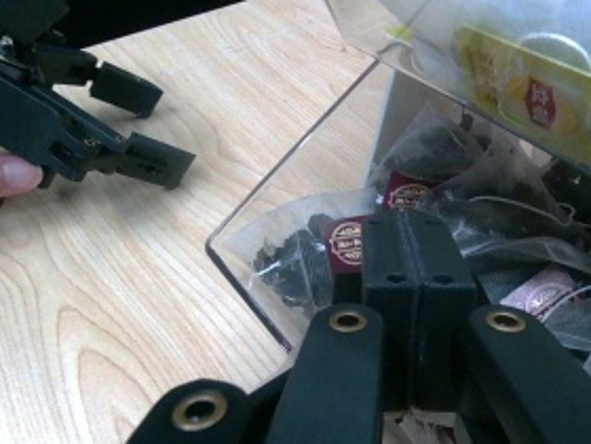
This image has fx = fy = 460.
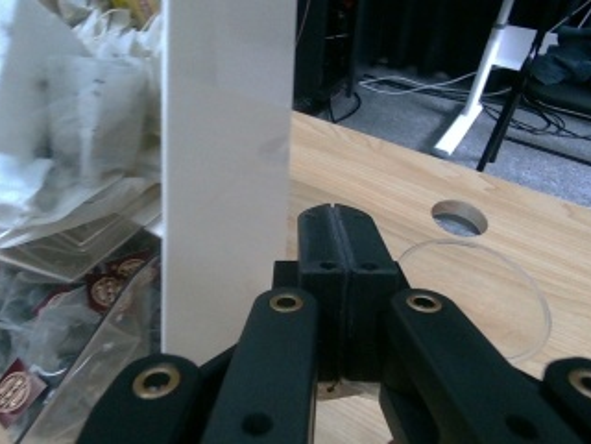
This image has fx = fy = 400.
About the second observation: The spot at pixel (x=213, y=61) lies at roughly 14.2 cm from the camera.
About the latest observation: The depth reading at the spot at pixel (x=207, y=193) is 16.9 cm.
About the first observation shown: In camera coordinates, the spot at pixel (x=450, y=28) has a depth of 8.8 cm.
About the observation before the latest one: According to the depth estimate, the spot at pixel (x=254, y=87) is 36.5 cm from the camera.
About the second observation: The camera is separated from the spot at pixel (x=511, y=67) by 154.6 cm.
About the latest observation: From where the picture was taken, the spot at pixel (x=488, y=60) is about 156.2 cm away.
